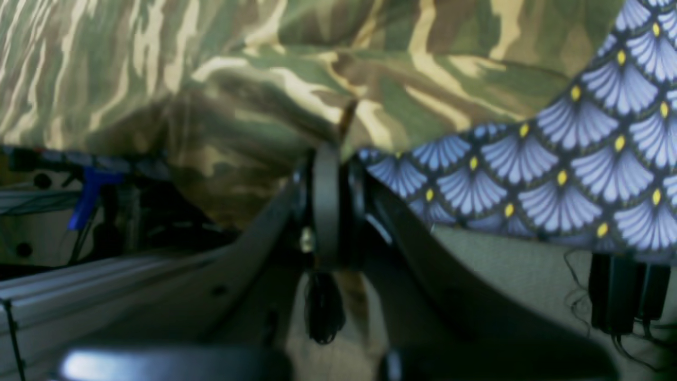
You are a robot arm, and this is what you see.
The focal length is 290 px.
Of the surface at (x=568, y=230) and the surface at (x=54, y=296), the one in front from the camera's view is the surface at (x=568, y=230).
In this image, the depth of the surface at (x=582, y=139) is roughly 13.7 centimetres.
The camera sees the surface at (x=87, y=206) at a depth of 29.2 centimetres.
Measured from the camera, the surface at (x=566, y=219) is 14.2 centimetres away.
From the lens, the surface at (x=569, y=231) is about 14.2 centimetres away.
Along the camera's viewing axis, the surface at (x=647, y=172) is 13.1 centimetres out.
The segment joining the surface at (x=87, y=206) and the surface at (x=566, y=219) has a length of 39.8 centimetres.
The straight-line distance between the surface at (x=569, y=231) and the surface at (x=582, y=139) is 4.5 centimetres.
